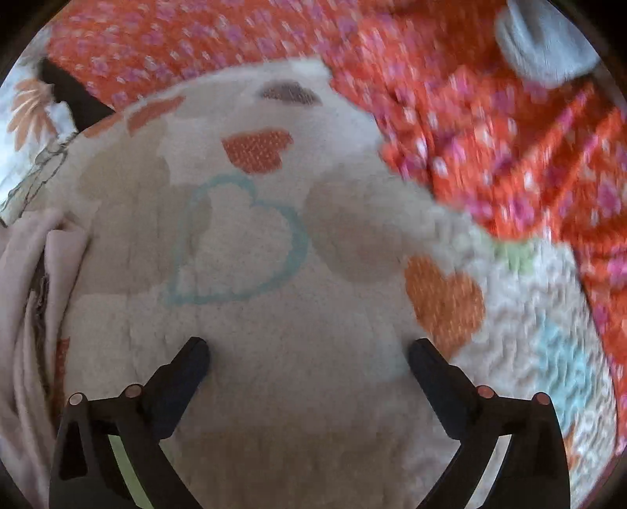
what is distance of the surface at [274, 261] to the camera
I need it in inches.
Around 5 in.
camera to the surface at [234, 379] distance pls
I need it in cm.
The surface at [234, 379] sits about 10 cm away.
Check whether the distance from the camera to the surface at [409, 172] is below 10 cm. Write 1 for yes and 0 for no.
0
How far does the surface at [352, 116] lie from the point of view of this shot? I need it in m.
Roughly 0.21 m from the viewpoint.
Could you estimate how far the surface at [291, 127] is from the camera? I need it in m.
Roughly 0.19 m from the viewpoint.
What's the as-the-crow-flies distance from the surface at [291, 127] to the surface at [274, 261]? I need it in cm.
14 cm or so.
